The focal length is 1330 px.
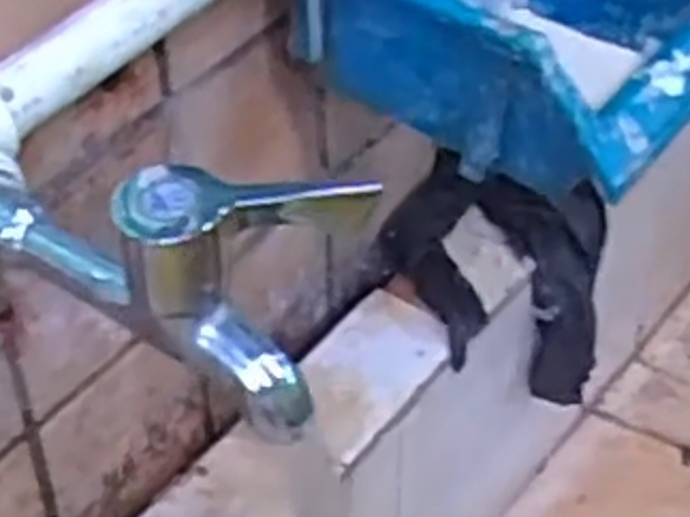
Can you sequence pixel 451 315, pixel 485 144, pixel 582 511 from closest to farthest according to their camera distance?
pixel 485 144 → pixel 451 315 → pixel 582 511

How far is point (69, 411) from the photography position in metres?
0.57

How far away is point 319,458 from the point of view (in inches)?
24.43

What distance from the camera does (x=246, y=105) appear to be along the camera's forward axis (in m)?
0.59

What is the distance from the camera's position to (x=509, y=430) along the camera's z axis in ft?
2.59

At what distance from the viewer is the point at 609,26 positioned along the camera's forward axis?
2.059 feet

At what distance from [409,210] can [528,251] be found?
6.9 cm

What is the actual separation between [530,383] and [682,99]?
25.6 centimetres

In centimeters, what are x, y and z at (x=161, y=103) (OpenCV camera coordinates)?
(-7.6, -6.4, 54.8)

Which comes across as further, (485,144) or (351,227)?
(351,227)

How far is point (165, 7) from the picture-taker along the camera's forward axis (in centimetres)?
48.0

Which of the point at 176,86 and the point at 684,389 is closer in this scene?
the point at 176,86

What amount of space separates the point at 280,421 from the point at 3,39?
0.19 m

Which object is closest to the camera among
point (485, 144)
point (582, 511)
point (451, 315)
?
point (485, 144)

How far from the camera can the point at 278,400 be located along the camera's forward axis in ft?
1.19

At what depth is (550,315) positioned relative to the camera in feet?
2.45

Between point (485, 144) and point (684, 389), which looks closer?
point (485, 144)

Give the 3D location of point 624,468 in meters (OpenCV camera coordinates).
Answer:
(0.176, 0.133, 0.871)

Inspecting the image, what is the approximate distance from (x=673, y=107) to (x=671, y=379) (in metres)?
0.40

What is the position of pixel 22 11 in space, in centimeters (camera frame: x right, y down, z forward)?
(-11.5, -8.8, 46.5)

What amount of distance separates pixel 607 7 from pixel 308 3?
5.82 inches

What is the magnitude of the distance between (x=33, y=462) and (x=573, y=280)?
1.033ft

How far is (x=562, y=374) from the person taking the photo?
75.8cm
